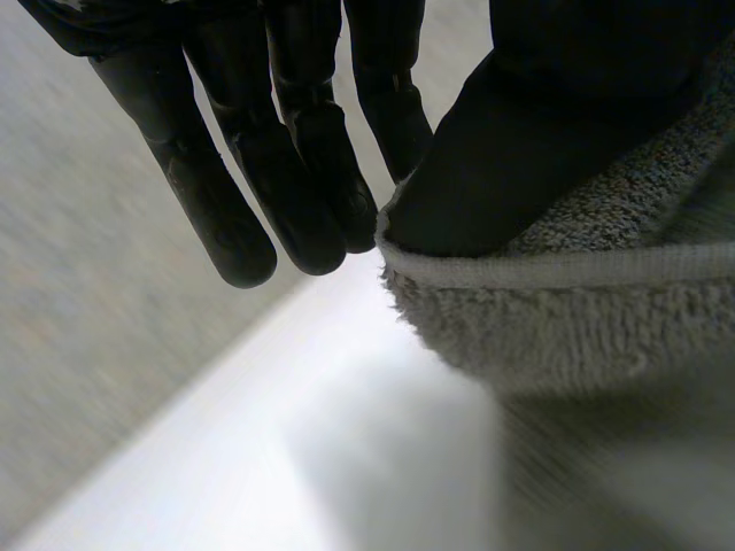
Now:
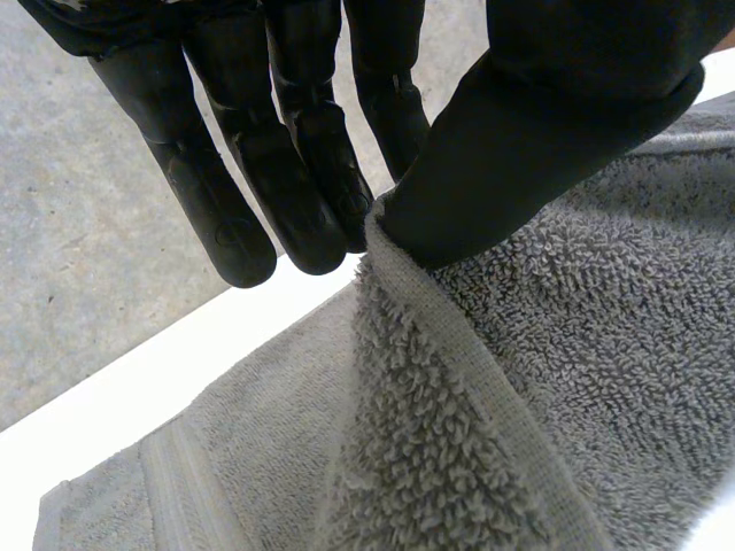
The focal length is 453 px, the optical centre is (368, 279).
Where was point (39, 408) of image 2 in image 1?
[162, 414]
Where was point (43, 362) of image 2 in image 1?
[156, 367]
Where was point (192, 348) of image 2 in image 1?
[304, 330]
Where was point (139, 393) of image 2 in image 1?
[259, 384]
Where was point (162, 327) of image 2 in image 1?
[265, 317]
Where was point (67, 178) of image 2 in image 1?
[147, 173]
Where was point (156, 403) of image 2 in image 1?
[282, 391]
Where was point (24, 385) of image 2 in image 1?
[144, 393]
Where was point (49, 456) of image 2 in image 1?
[184, 460]
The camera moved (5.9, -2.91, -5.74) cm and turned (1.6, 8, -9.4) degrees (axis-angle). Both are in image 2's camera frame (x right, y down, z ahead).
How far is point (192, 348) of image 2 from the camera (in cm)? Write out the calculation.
Same point in image 1: (304, 330)
Lens distortion: small
With the camera's turn undone = (304, 330) rotated by (-1.6, -8, 9.4) degrees = (229, 328)
Parallax in x = 229 - 192 = 37 px
Pixels from centre = 229 - 368 = -139 px
Depth = (focal length * move right - pixels from centre * move ahead) / parallax = (453 * 5.9 - (-139) * (-5.74)) / 37 = (2672.7 - 797.86) / 37 = 1874.84 / 37 = 50.7 cm
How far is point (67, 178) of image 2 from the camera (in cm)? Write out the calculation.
Same point in image 1: (147, 173)
Lens distortion: small
With the camera's turn undone = (147, 173) rotated by (-1.6, -8, 9.4) degrees = (86, 136)
Parallax in y = 136 - 178 = -42 px
Pixels from centre = 136 - 279 = -143 px
Depth = (focal length * move down - pixels from centre * move ahead) / parallax = (453 * (-2.91) - (-143) * (-5.74)) / (-42) = (-1318.23 - 820.82) / (-42) = -2139.05 / (-42) = 50.9 cm
